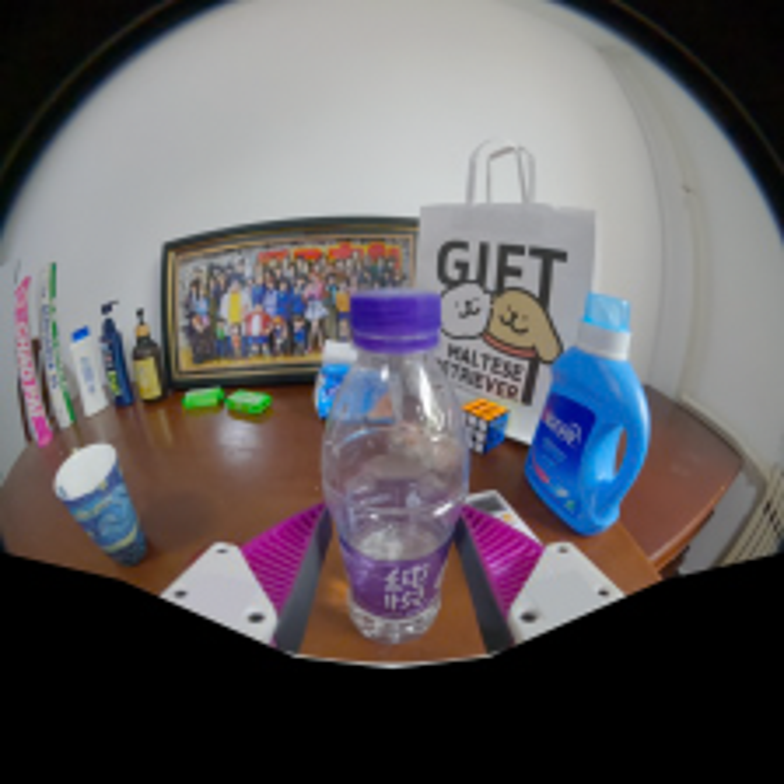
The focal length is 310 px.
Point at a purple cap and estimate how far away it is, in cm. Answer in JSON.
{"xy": [400, 320], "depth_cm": 9.2}
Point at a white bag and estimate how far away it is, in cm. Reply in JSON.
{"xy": [512, 281], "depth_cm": 37.5}
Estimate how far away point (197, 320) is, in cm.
54.9
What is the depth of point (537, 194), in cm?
61.6
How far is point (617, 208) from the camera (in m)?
0.651
